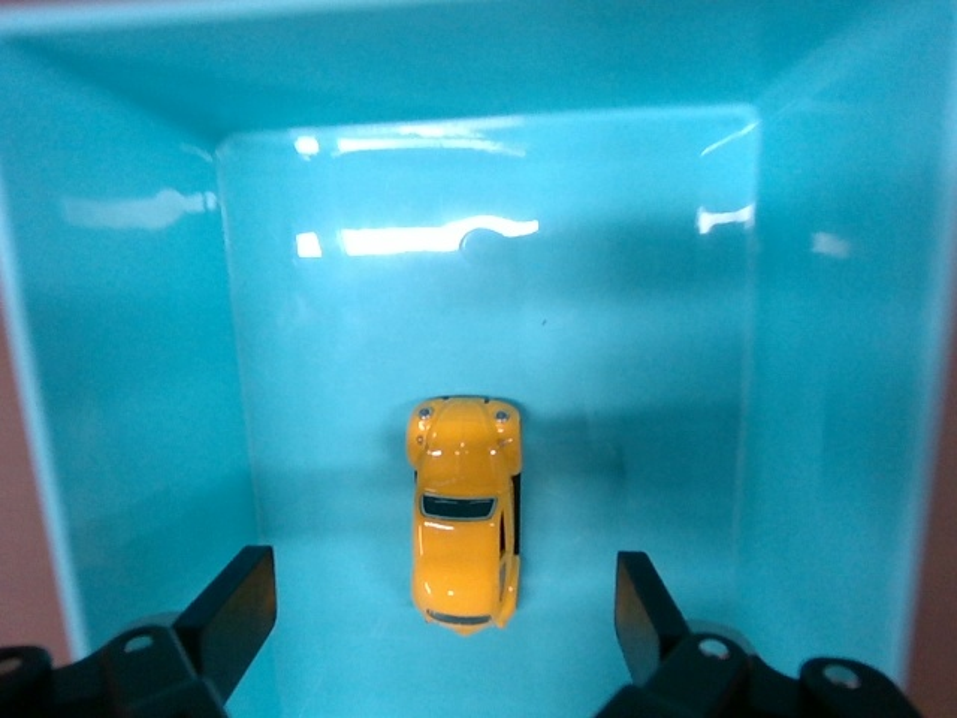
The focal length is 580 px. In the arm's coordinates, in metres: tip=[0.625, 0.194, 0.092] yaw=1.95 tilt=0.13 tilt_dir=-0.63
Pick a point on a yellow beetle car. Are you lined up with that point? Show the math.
Yellow beetle car: at (465, 524)
Spot straight below the gripper: (472, 505)
Error right in the image ≈ -0.003 m
Error up in the image ≈ -0.007 m
Image right, in the arm's axes = (cos(yaw), sin(yaw)) = (cos(1.95), sin(1.95)) = (-0.370, 0.929)
Image up, in the arm's axes = (-sin(yaw), cos(yaw)) = (-0.929, -0.370)
Move = error right × image right + error up × image up = -0.003 × (-0.370, 0.929) + (-0.007) × (-0.929, -0.370) = (0.008, 0.000) m
Goal = tip + move = (0.625, 0.194) + (0.008, 0.000) = (0.633, 0.194) m
Length of the move = √(0.008² + 0.000²) = 0.008 m
Lined up (within 0.02 m)? 0.008 < 0.02, so yes
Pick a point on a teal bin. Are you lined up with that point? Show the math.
Teal bin: at (136, 376)
Spot straight below the gripper: (472, 505)
Error right in the image ≈ -0.108 m
Error up in the image ≈ 0.056 m
Image right, in the arm's axes = (cos(yaw), sin(yaw)) = (cos(1.95), sin(1.95)) = (-0.370, 0.929)
Image up, in the arm's axes = (-sin(yaw), cos(yaw)) = (-0.929, -0.370)
Move = error right × image right + error up × image up = -0.108 × (-0.370, 0.929) + 0.056 × (-0.929, -0.370) = (-0.012, -0.121) m
Goal = tip + move = (0.625, 0.194) + (-0.012, -0.121) = (0.613, 0.073) m
Length of the move = √((-0.012)² + (-0.121)²) = 0.122 m
Lined up (within 0.02 m)? 0.122 ≥ 0.02, so no
